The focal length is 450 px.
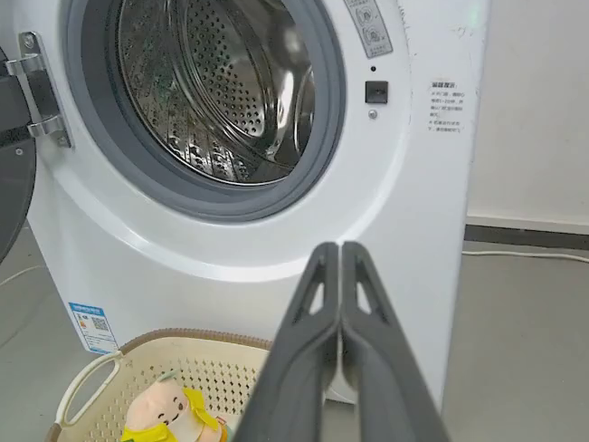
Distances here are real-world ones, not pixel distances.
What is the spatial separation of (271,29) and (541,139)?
58.2cm

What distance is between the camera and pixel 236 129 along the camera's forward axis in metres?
0.92

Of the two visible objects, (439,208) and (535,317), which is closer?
(439,208)

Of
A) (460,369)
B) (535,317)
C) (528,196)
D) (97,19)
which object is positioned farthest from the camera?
(528,196)

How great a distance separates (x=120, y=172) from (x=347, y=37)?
34.5 cm

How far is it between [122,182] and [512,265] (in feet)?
2.65

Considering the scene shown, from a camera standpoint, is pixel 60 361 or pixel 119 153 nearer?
pixel 119 153

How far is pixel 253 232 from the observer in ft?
1.85

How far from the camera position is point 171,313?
2.191 ft

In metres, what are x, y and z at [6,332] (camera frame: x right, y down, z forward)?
(-0.578, 0.225, 0.923)

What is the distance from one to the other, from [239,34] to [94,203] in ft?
1.35

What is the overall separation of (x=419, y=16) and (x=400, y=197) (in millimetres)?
171

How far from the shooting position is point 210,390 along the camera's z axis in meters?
0.66

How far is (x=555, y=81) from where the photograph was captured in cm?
82.3

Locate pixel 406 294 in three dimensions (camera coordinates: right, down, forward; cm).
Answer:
(13.2, 8.6, 51.1)

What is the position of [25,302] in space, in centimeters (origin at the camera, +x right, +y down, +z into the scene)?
(-59.2, 17.9, 101.4)

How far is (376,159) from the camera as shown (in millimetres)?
465

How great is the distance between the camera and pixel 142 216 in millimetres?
617

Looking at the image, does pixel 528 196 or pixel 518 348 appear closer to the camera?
pixel 518 348

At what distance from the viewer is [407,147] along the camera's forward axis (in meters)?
0.43

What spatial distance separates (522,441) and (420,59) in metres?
0.55

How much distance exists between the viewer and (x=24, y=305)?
3.285 ft

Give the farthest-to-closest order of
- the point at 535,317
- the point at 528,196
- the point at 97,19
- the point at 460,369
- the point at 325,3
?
the point at 528,196 > the point at 535,317 > the point at 460,369 > the point at 97,19 > the point at 325,3
